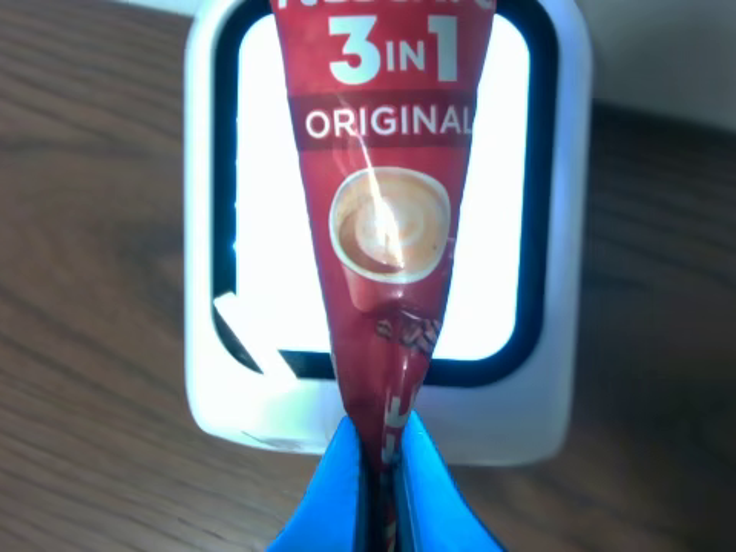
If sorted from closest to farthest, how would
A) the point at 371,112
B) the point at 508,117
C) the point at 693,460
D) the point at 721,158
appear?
the point at 371,112 → the point at 508,117 → the point at 693,460 → the point at 721,158

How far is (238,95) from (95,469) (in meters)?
0.141

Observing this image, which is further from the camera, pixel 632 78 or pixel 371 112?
pixel 632 78

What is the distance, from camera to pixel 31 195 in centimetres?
19.9

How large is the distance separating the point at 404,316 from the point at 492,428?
0.152 ft

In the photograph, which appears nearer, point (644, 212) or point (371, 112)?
point (371, 112)

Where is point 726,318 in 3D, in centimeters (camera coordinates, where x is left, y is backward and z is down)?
(-12.1, -16.6, 1.4)

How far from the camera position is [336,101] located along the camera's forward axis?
73mm

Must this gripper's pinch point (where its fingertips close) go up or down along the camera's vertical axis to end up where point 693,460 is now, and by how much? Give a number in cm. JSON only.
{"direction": "down", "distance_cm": 2.5}

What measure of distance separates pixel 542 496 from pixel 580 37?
13.3 cm

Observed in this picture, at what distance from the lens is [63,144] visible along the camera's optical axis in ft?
0.669

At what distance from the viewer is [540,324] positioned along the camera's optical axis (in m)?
0.103

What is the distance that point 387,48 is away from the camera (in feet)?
0.232

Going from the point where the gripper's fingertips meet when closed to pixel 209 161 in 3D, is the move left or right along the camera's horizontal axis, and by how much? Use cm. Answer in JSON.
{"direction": "left", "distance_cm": 3.4}

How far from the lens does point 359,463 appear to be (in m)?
0.073

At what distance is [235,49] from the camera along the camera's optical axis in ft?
0.341

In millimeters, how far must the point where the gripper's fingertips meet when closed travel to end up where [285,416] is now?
25

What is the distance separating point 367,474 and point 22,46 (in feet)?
0.809

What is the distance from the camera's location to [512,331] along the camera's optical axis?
10.4 cm

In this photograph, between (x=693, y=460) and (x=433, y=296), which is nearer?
(x=433, y=296)

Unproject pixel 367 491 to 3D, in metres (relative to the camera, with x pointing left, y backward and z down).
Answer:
(0.000, -0.074, 0.032)

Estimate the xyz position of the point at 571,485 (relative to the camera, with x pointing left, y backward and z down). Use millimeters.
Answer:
(-65, -158, 67)

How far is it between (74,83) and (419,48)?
19.9cm

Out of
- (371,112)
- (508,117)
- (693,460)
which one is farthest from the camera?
(693,460)

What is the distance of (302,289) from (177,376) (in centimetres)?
9.3

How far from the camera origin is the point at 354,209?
0.075 m

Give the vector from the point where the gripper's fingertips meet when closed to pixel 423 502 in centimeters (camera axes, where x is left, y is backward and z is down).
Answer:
(-0.7, 3.3, -0.6)
